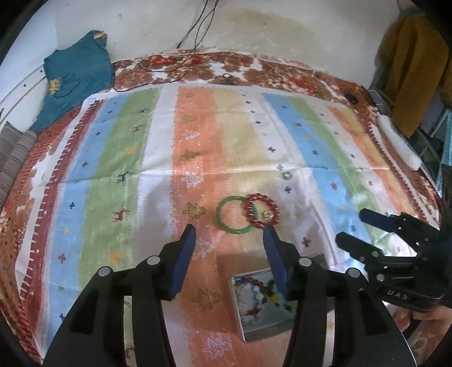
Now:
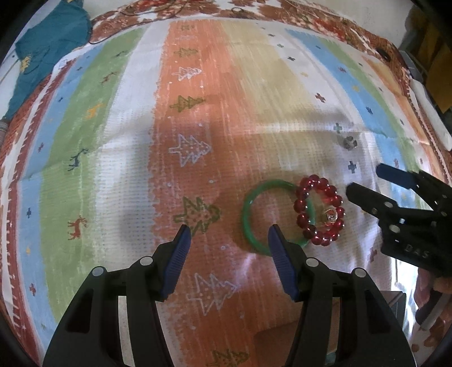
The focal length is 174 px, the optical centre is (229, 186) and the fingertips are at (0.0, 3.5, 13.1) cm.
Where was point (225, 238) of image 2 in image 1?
[208, 222]
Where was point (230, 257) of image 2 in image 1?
[210, 230]
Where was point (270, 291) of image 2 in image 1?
[233, 252]
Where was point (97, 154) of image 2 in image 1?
[139, 176]
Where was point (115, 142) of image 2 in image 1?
[150, 171]
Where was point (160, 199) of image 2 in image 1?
[175, 202]
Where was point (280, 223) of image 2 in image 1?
[237, 217]
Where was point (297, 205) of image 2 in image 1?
[248, 209]
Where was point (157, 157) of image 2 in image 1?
[175, 182]
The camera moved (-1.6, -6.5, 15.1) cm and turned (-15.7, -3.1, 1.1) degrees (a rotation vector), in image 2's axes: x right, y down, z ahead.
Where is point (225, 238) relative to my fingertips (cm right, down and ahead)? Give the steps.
Same point in image 1: (208, 222)
Lens distortion: small
With the camera's turn undone = (208, 222) rotated by (15.7, 3.1, -1.1) degrees = (218, 174)
Shift in y = 174 − 238 = -64 px
Pixels from centre = 174 − 186 = -12 px
Depth = (focal length × move down − pixels from centre × move ahead) / shift = (174 × (-6.5) − (-12) × 15.1) / (-64) = (-1131 − (-181.2)) / (-64) = -949.8 / (-64) = 14.8 cm
Right of the camera ≈ -0.3 cm
Down from the camera ≈ 4.6 cm
Offset = (right, down, depth) − fingertips = (-0.3, 4.6, 14.8) − (0.0, 3.5, 13.1) = (-0.3, 1.1, 1.7) cm
Is that point where the fingertips would close? maybe
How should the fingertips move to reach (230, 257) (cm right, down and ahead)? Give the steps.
Same point in image 1: (210, 230)
Lens distortion: small
With the camera's turn undone = (210, 230) rotated by (15.7, 3.1, -1.1) degrees = (220, 182)
Shift in y = 182 − 257 = -75 px
Pixels from centre = 182 − 186 = -4 px
Depth = (focal length × move down − pixels from centre × move ahead) / shift = (174 × (-6.5) − (-4) × 15.1) / (-75) = (-1131 − (-60.4)) / (-75) = -1070.6 / (-75) = 14.3 cm
Right of the camera ≈ 0.1 cm
Down from the camera ≈ 6.2 cm
Offset = (right, down, depth) − fingertips = (0.1, 6.2, 14.3) − (0.0, 3.5, 13.1) = (0.1, 2.7, 1.2) cm
Is that point where the fingertips would close? no
